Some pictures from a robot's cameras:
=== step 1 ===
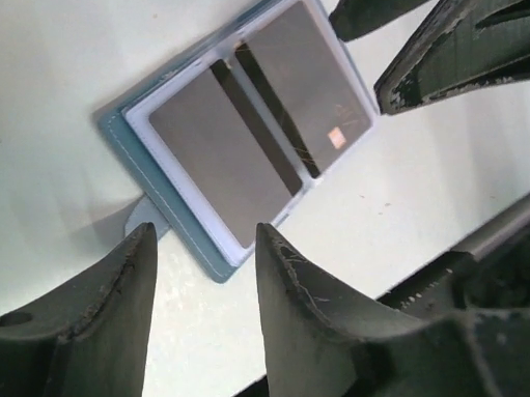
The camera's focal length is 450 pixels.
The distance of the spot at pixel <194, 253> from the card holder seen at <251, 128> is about 7.1 centimeters.
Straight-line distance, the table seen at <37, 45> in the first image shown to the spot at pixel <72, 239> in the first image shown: 8.6 centimeters.
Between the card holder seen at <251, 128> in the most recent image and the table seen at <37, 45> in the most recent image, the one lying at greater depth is the card holder.
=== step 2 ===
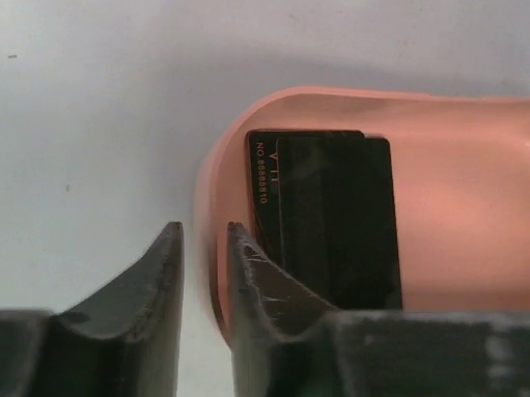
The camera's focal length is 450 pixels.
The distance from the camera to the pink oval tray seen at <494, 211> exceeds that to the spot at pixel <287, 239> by 4.2 centimeters.
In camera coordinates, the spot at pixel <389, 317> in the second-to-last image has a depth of 7.7 centimeters.
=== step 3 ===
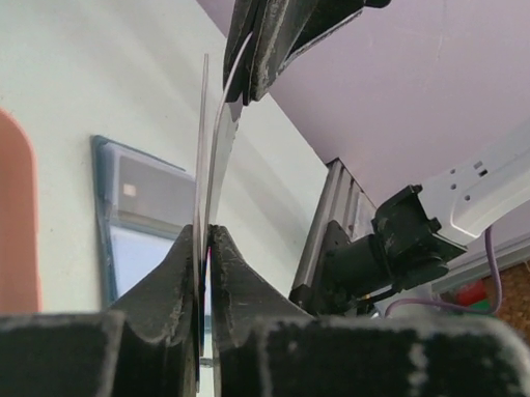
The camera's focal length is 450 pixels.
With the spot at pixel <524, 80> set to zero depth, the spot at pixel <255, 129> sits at -9.5 centimeters.
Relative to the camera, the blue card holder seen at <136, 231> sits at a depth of 32.7 centimeters.
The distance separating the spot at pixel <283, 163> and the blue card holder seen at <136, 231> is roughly 34.1 centimeters.
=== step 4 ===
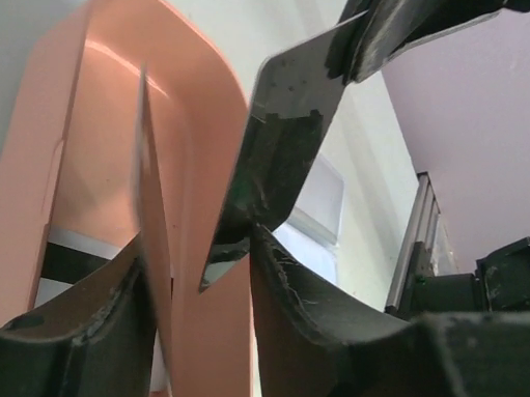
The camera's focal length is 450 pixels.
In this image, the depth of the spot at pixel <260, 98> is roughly 10.0 centimeters.
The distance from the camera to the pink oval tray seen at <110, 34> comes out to 18.7 centimeters.
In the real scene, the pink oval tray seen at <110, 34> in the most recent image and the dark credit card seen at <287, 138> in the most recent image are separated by 11.4 centimeters, point to point.
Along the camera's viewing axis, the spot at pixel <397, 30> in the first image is 32.1 centimeters out.
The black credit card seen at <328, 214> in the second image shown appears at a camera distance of 19.0 centimeters.
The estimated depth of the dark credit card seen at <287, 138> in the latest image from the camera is 12.0 centimeters.
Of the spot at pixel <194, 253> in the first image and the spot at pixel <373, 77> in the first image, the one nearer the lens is the spot at pixel <194, 253> in the first image.
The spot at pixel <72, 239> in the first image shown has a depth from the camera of 19.0 centimeters.
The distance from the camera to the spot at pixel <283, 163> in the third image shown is 63.6 centimeters.
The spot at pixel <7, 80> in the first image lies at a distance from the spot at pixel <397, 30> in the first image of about 25.8 centimeters.
